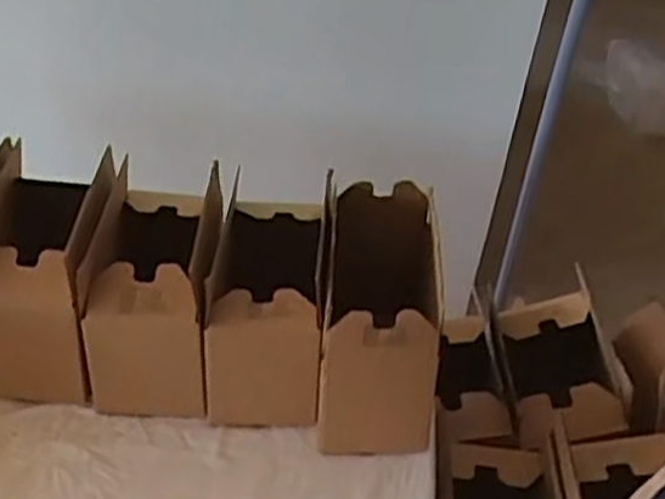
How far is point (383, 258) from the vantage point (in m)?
0.967

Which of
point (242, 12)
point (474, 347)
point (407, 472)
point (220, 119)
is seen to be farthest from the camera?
point (474, 347)

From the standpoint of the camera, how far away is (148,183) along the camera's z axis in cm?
116.9

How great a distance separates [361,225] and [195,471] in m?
0.304

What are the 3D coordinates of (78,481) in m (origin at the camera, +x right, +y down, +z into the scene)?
(-0.234, 0.214, 0.798)

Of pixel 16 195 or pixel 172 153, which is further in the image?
pixel 172 153

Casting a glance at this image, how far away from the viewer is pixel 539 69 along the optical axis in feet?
3.341

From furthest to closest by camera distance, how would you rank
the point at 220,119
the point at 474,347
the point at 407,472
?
the point at 474,347
the point at 220,119
the point at 407,472

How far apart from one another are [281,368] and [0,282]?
0.269m

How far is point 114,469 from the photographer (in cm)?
81.2

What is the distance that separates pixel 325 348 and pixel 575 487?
288 millimetres

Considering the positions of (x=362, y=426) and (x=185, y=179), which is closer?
(x=362, y=426)

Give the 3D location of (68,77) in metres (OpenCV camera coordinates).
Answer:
(-0.321, -0.209, 1.053)

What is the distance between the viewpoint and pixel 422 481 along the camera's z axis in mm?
840

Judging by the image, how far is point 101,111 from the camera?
1086 mm

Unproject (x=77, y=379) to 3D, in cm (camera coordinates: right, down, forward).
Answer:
(-24.6, 12.5, 83.5)

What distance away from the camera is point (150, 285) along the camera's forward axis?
78.9 cm

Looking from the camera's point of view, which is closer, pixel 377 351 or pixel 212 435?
pixel 377 351

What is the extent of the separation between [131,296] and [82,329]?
2.34 inches

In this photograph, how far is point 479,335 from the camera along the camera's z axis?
113.7 centimetres

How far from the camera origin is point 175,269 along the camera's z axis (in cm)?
79.3

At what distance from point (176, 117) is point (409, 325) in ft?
1.392

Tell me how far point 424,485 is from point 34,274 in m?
0.415
